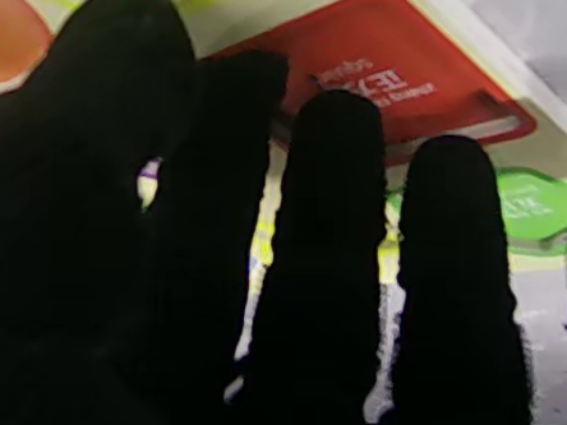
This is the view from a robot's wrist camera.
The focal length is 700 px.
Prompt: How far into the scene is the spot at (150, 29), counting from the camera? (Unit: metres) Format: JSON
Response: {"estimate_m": 0.085}

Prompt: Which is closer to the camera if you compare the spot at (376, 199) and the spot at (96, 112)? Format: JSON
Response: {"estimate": "spot at (96, 112)"}

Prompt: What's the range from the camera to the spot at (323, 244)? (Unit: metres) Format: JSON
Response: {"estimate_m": 0.125}

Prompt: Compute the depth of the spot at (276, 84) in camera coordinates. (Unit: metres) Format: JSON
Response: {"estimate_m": 0.123}

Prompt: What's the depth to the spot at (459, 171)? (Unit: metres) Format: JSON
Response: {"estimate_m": 0.136}

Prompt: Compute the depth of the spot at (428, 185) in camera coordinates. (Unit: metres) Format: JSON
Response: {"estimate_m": 0.136}

